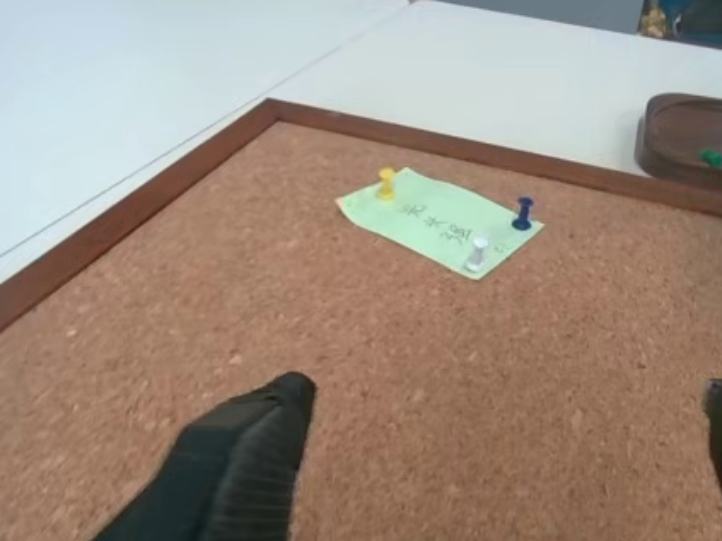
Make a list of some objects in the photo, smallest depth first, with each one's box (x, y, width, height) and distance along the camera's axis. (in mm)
- white push pin: [464, 236, 24, 37], 255 mm
- green paper note: [336, 169, 207, 111], 281 mm

